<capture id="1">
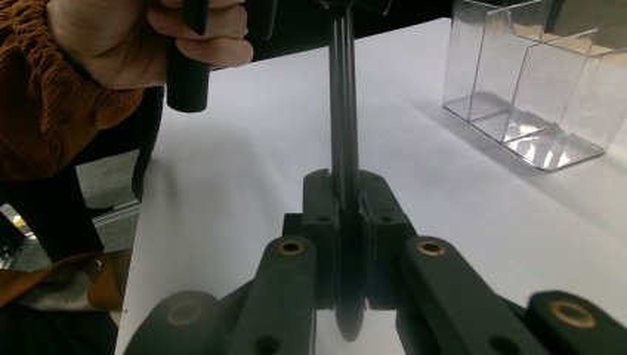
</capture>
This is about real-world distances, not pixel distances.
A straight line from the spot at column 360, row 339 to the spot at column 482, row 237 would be ninety-nine millimetres long.
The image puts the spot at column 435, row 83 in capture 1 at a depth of three hundred sixty-eight millimetres.
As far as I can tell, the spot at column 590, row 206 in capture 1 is two hundred three millimetres from the camera.
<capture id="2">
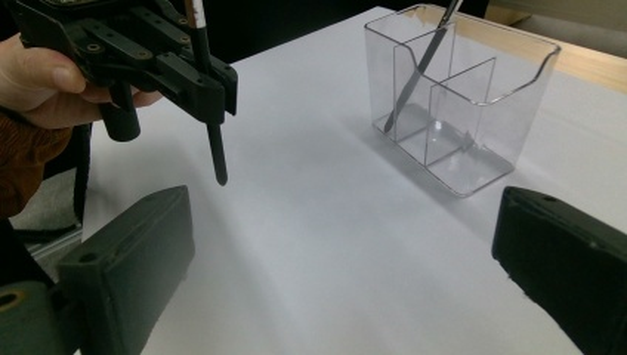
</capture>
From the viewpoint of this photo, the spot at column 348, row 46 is four hundred seventy millimetres away.
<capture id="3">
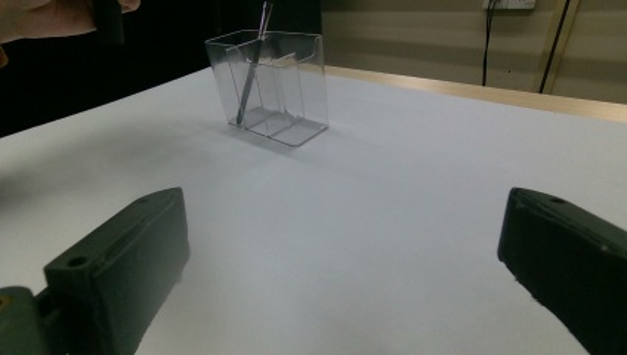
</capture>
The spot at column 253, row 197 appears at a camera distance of two hundred seventy-seven millimetres.
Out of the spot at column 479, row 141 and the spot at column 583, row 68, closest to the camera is the spot at column 479, row 141.
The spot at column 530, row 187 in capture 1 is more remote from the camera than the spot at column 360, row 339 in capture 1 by sixty-four millimetres.
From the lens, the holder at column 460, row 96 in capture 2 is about one hundred ninety-eight millimetres away.
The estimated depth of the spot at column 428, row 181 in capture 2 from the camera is two hundred sixty-six millimetres.
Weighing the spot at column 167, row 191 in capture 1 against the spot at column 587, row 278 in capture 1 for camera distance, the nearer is the spot at column 587, row 278 in capture 1.
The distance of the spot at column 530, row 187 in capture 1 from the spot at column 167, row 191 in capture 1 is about two hundred eighty-one millimetres.
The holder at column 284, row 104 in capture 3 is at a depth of three hundred fourteen millimetres.
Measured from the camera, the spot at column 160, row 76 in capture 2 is one hundred sixty-one millimetres away.
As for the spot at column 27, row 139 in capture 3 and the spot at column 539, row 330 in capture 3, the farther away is the spot at column 27, row 139 in capture 3.
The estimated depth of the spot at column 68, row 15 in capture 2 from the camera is one hundred sixty-nine millimetres.
